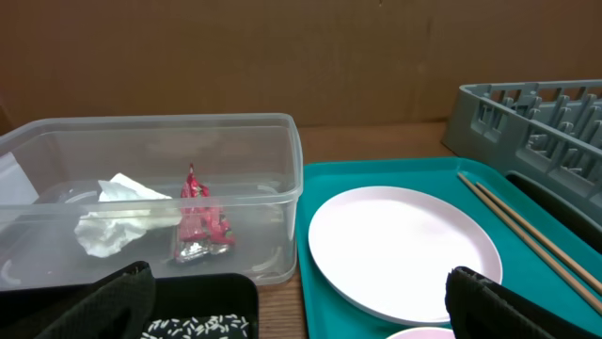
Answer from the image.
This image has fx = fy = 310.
I'd like the distance from the camera to pixel x=155, y=48. No need to be exact. -> That's 52 centimetres.
Between pixel x=150, y=113 and pixel x=462, y=282, what's the distance? No need to be exact. -> Close to 61 centimetres.
From where this photo was taken, how far away is pixel x=371, y=216? No need to be exact. -> Estimated at 36 centimetres.
Need the farther of pixel x=219, y=23 and pixel x=339, y=105 from the camera. -> It would be pixel x=339, y=105.
Of pixel x=150, y=113 and pixel x=462, y=282, which lies nearer to the camera? -> Looks like pixel x=462, y=282.
does pixel x=289, y=224 exceed 10 centimetres in distance from the camera -> Yep.
How much is the distance from pixel x=371, y=216 to pixel x=219, y=23? No need to be exact. -> The distance is about 40 centimetres.
